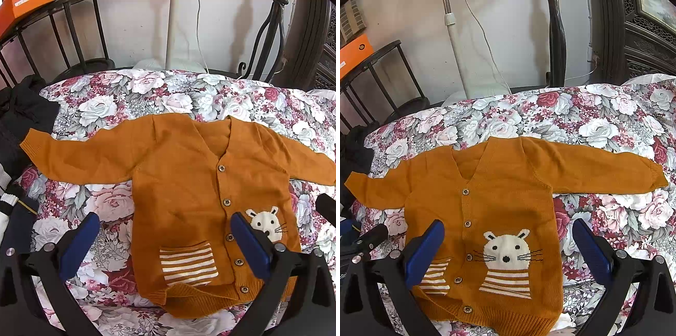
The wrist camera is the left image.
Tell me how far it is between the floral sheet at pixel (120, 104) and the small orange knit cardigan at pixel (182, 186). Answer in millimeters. approximately 230 mm
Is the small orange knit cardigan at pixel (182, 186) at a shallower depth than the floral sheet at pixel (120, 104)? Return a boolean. true
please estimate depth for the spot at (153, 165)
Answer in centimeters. approximately 26.8 cm
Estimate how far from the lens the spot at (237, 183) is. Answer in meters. approximately 0.258 m
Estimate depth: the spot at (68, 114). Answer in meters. approximately 0.312 m
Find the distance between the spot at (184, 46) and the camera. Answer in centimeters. approximately 61.1 cm
